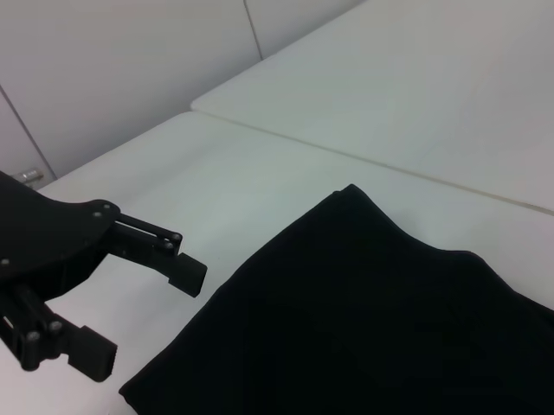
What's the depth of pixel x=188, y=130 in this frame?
761 millimetres or so.
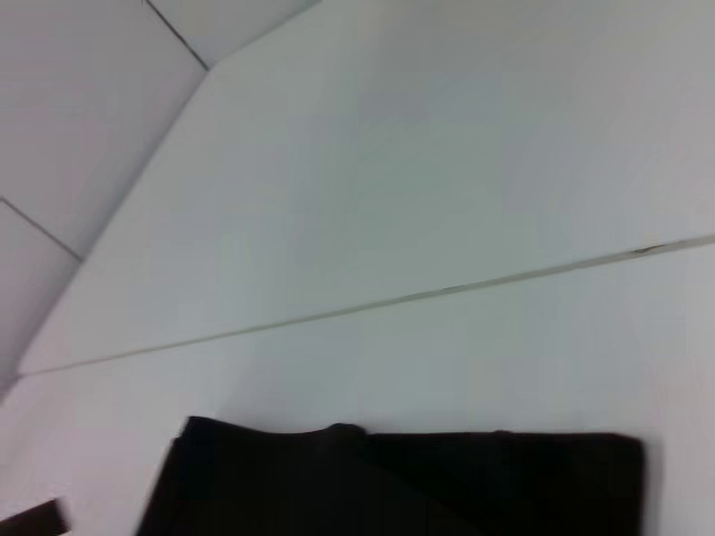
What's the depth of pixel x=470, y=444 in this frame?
326 millimetres or so.
